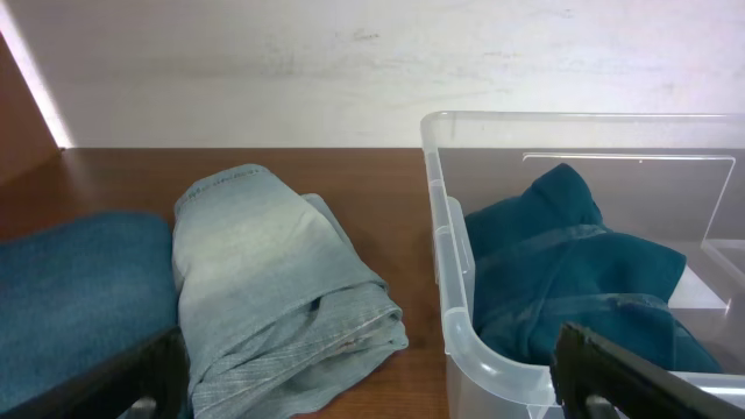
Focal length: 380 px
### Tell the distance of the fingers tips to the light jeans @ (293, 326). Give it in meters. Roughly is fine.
Around 0.18 meters to the light jeans @ (293, 326).

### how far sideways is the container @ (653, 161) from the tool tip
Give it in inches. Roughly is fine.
Something like 10 inches right.

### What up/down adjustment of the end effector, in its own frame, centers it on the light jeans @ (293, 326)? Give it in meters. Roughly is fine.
You'd move 0.11 meters down.

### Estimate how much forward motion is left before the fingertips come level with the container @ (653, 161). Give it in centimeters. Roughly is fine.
About 27 centimeters along the axis.

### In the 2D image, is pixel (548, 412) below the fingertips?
Yes.

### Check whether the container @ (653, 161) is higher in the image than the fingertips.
Yes.

